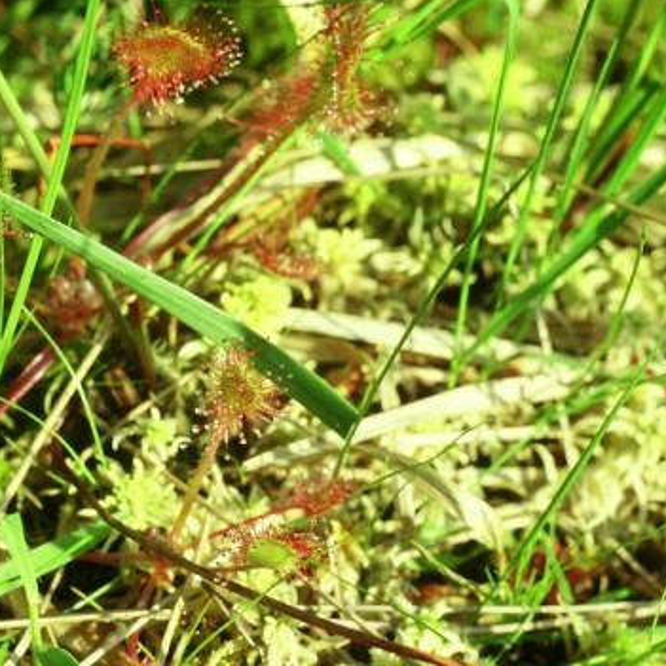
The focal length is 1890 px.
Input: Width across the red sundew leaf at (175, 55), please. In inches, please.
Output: 0.4
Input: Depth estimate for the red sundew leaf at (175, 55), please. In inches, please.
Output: 6.4
